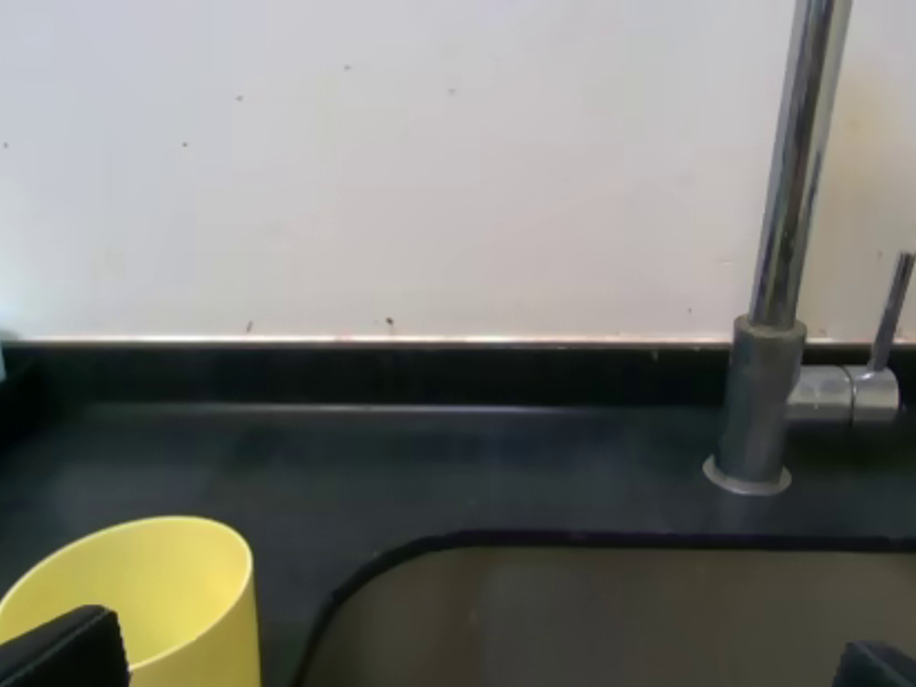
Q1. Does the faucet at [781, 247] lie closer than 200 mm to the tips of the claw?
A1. no

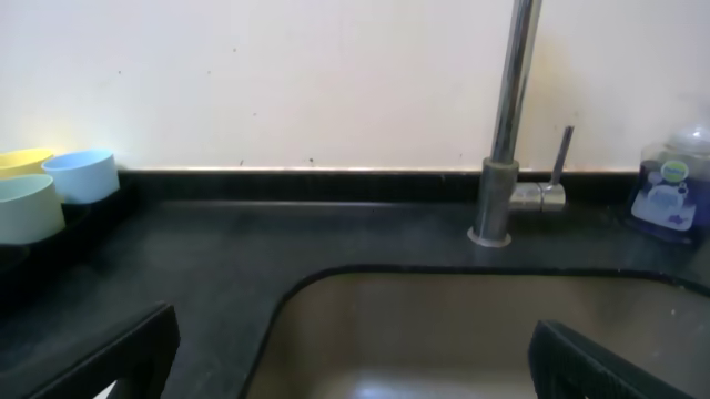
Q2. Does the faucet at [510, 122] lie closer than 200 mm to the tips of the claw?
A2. no

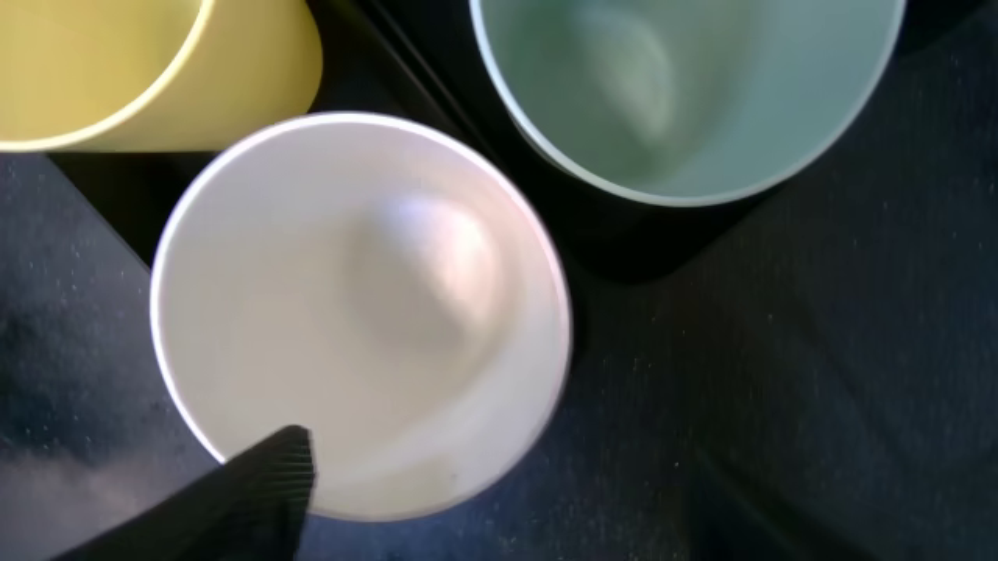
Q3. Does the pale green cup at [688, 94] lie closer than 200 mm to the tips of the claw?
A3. yes

